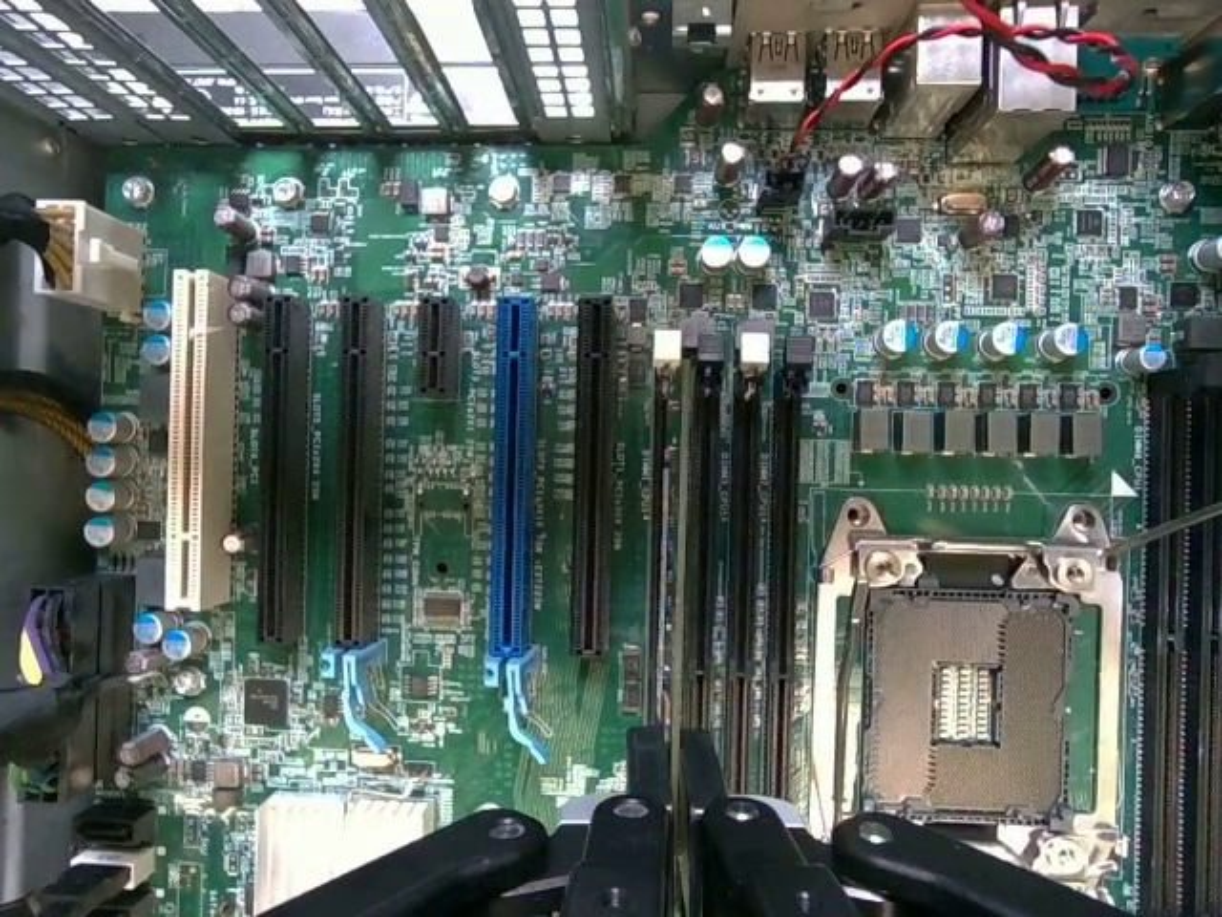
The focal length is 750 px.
Input: If the robot picked up the empty processor socket, which horizontal direction would it need to carry it to reach the ram?
Output: left
Input: Is the empty processor socket skinnier than 9.1 centimetres? True or false?
Output: True
